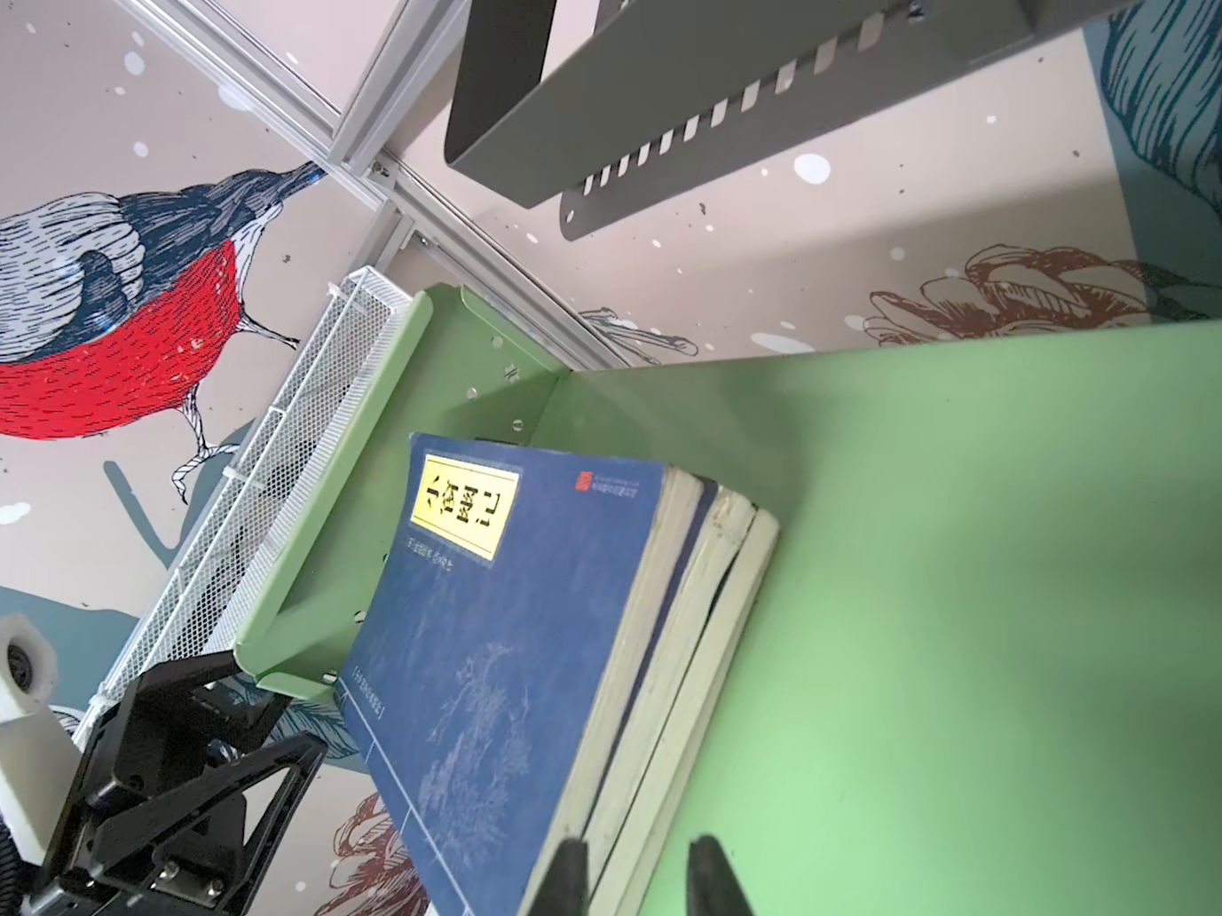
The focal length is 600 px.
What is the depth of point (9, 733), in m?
0.231
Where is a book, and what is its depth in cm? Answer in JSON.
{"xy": [529, 678], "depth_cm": 16.9}
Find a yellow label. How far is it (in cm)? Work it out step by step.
Position in the image: (464, 501)
Opposite edges: (453, 542), (473, 464)
Size in the image = √((473 - 453)² + (542 - 464)²) = 81 px
Real size ≈ 3.0 cm
Depth = focal length · real size / size in the image = 600 · 3.0 / 81 = 22.2 cm
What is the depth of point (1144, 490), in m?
0.121
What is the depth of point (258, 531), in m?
0.562
